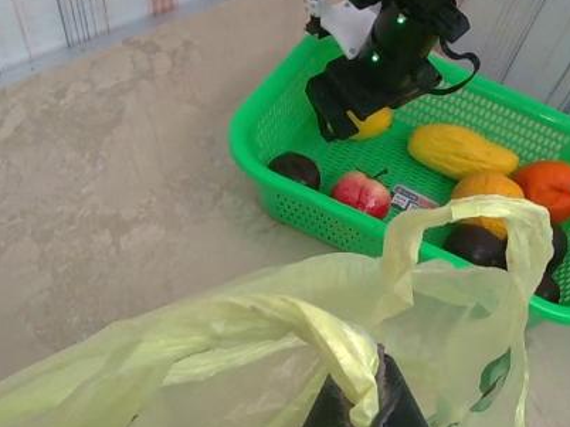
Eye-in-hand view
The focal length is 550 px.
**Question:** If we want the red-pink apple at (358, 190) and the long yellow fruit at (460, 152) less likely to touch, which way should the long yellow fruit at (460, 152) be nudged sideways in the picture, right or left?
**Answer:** right

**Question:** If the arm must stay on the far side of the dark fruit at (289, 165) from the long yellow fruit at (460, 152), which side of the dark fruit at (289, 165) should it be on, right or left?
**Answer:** left

